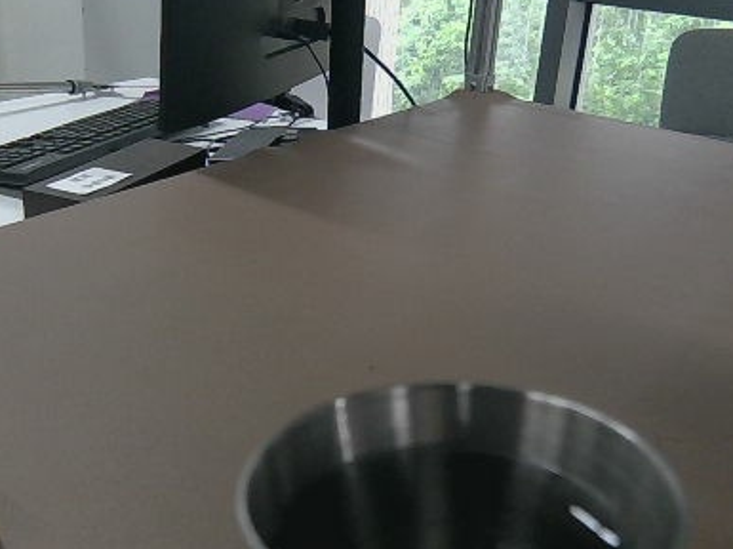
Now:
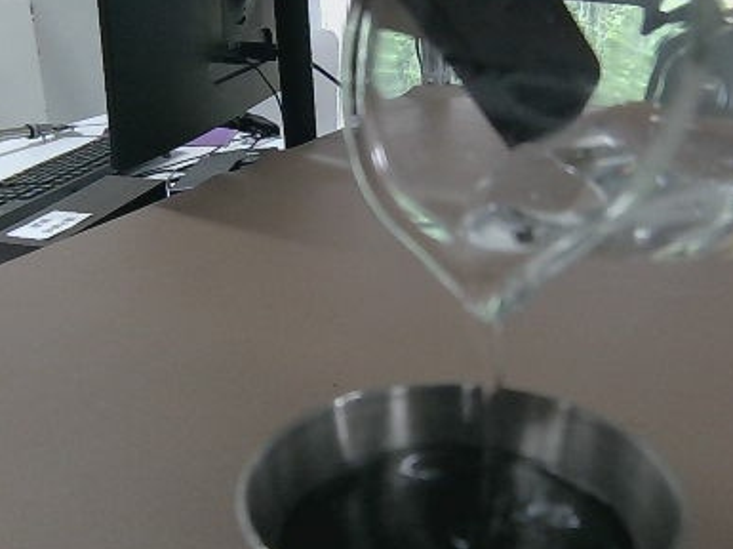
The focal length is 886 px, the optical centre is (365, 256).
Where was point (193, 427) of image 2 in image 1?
[227, 394]
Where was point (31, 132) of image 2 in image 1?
[72, 88]
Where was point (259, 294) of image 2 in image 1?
[297, 270]
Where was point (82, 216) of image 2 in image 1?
[122, 175]
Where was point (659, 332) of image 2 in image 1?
[694, 349]
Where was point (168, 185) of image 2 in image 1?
[207, 154]
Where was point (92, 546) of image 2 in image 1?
[124, 499]
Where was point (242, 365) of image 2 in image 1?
[278, 338]
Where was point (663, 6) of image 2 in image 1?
moved
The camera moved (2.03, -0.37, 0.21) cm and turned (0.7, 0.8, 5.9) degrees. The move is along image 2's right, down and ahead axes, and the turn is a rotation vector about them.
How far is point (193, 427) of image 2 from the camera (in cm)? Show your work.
In image 1: (227, 394)
Lens distortion: small
Corrected for the turn = (227, 394) rotated by (-0.7, -0.8, -5.9) degrees = (230, 420)
Disparity in x = 230 − 193 = 37 px
Pixels from centre = 230 − 365 = -135 px
Depth = (focal length × move right − pixels from centre × move ahead) / disparity = (886 × 2.03 − (-135) × 0.21) / 37 = (1798.58 − (-28.35)) / 37 = 1826.93 / 37 = 49.4 cm
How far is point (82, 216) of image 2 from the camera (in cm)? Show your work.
In image 1: (122, 175)
Lens distortion: small
Corrected for the turn = (122, 175) rotated by (-0.7, -0.8, -5.9) degrees = (102, 212)
Disparity in x = 102 − 82 = 20 px
Pixels from centre = 102 − 365 = -263 px
Depth = (focal length × move right − pixels from centre × move ahead) / disparity = (886 × 2.03 − (-263) × 0.21) / 20 = (1798.58 − (-55.23)) / 20 = 1853.81 / 20 = 92.7 cm
